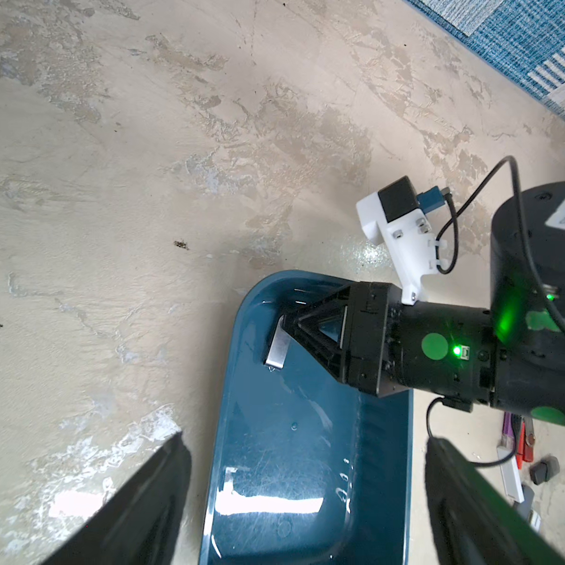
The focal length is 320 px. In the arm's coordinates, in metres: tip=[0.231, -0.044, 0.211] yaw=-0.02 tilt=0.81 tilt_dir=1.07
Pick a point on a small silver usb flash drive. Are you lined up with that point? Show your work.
Small silver usb flash drive: at (275, 346)
Going straight down, the gripper lands at: (225, 399)
Error right in the picture ≈ 0.052 m
Error up in the picture ≈ 0.034 m
Picture right, in the arm's axes = (cos(yaw), sin(yaw)) = (cos(-0.02), sin(-0.02)) = (1.000, -0.020)
Picture up, in the arm's axes = (-sin(yaw), cos(yaw)) = (0.020, 1.000)
Move = error right * picture right + error up * picture up = 0.052 * (1.000, -0.020) + 0.034 * (0.020, 1.000) = (0.053, 0.033) m
Target = tip + move = (0.231, -0.044) + (0.053, 0.033) = (0.284, -0.011) m
Length of the move = sqrt(0.053^2 + 0.033^2) = 0.062 m
Lined up (within 0.02 m)? 0.062 >= 0.02, so no
